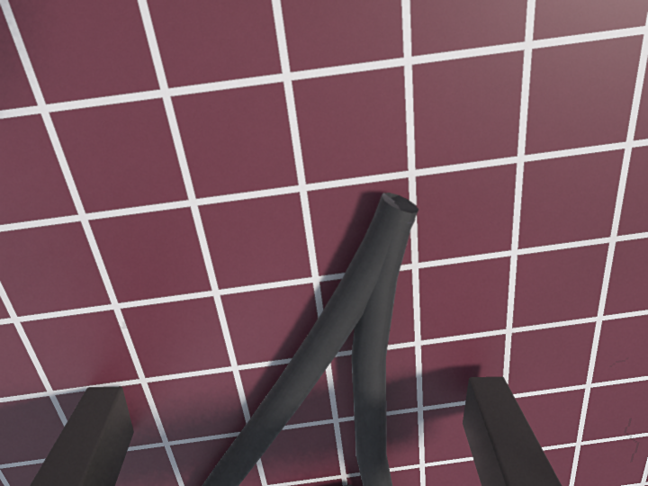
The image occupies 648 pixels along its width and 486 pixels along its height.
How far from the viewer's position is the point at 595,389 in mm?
116

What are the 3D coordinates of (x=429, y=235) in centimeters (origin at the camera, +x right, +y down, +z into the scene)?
(1.8, -0.1, 9.5)

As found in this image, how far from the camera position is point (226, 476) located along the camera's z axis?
4.41 inches

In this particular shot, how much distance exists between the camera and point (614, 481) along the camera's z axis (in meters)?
0.13

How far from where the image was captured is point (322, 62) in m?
0.08

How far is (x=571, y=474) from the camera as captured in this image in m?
0.13

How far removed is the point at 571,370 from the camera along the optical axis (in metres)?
0.11

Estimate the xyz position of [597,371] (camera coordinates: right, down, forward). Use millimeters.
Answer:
(55, 26, 114)

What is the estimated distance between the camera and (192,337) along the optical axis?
102mm

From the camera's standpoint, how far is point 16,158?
0.273 feet

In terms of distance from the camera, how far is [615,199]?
9.4 centimetres

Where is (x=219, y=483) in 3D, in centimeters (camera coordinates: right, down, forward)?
(-2.1, 4.9, 11.3)
